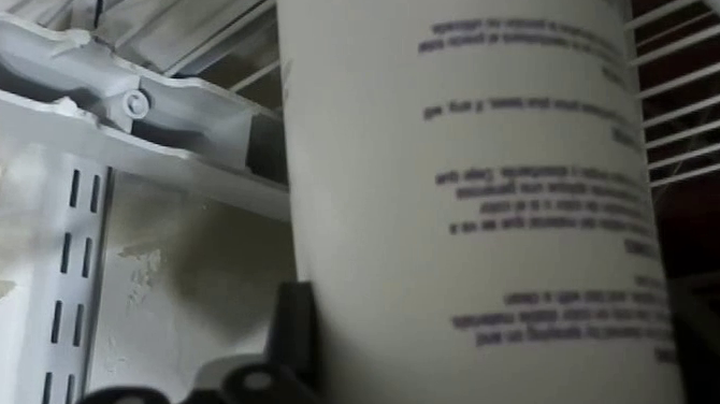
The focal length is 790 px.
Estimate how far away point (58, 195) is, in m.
0.367
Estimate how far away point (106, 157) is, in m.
0.312
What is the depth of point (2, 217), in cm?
35.7
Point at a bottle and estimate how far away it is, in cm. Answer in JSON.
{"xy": [476, 246], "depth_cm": 12.9}
